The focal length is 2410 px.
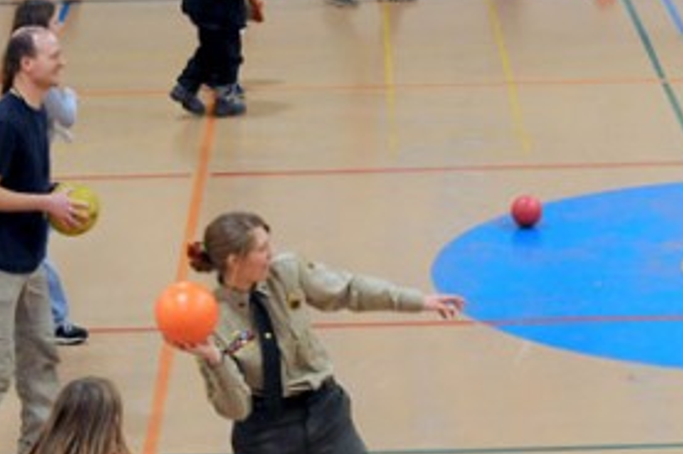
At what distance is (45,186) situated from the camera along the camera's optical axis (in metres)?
10.5

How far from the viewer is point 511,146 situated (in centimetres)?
1682

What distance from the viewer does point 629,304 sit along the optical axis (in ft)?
44.1

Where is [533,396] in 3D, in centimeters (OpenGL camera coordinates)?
(97, -85, -1206)

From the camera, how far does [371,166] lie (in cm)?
1638

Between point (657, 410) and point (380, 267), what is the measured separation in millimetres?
2829

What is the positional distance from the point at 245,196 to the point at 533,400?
4.22 metres

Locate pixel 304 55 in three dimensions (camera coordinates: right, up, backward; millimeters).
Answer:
(-304, 1410, -19840)

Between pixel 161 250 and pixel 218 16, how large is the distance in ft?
10.9

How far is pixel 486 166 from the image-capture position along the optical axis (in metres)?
16.4

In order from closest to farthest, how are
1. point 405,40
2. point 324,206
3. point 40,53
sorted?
point 40,53, point 324,206, point 405,40

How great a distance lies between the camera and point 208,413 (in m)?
12.0

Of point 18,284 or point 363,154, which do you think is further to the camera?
point 363,154

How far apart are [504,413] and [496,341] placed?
111 centimetres

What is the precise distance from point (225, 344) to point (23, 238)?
2105 mm

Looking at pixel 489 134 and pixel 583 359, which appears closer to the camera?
pixel 583 359

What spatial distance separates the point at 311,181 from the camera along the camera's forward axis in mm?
16048

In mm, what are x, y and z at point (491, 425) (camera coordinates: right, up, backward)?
(731, -965, -11689)

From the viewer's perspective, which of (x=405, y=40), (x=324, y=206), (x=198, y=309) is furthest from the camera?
(x=405, y=40)

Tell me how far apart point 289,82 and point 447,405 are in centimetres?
727

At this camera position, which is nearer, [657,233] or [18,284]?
[18,284]

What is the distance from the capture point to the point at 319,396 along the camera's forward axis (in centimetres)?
895

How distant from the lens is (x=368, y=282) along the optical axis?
8.90 meters
